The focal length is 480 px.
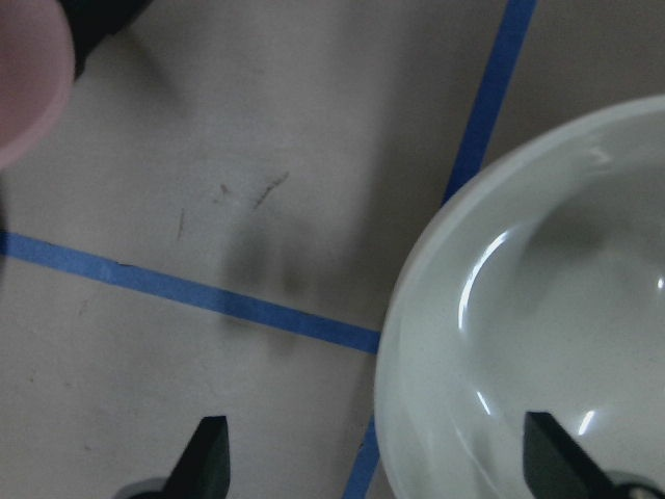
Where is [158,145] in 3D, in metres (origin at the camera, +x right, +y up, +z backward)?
(-0.066, 0.040, -0.180)

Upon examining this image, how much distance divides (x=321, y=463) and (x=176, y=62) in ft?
0.572

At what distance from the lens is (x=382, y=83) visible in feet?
0.576

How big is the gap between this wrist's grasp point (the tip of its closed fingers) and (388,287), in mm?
55

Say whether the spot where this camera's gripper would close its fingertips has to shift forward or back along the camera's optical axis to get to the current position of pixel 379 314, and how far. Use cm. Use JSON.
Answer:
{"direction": "forward", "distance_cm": 3.7}

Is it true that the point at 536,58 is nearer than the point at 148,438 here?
Yes

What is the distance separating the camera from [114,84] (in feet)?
0.573

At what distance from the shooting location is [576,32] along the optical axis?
0.173 metres

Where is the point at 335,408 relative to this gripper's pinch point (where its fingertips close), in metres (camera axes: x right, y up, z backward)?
(-0.013, -0.010, -0.047)

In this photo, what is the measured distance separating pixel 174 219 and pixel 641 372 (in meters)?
0.203

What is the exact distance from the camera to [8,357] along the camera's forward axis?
19.9cm

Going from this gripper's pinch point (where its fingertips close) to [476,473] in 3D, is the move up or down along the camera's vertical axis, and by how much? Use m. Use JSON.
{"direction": "down", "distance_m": 0.025}

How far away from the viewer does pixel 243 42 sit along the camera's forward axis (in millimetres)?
172

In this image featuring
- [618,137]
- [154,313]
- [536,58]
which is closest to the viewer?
[618,137]

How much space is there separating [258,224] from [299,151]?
0.106 feet

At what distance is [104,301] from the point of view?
19.4 centimetres

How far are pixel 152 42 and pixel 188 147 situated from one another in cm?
3.8

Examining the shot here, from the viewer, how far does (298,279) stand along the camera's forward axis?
7.60 inches

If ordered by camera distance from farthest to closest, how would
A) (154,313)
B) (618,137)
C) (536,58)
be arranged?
(154,313), (536,58), (618,137)

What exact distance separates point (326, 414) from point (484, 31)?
16.3 cm

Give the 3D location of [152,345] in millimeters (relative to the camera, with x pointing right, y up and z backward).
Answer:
(-75, -39, -199)

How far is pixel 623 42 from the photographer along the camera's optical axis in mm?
173

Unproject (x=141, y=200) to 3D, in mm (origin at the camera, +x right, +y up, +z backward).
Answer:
(-74, 20, -185)

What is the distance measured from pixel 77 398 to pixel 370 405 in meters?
0.124

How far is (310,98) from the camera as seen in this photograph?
17.7cm
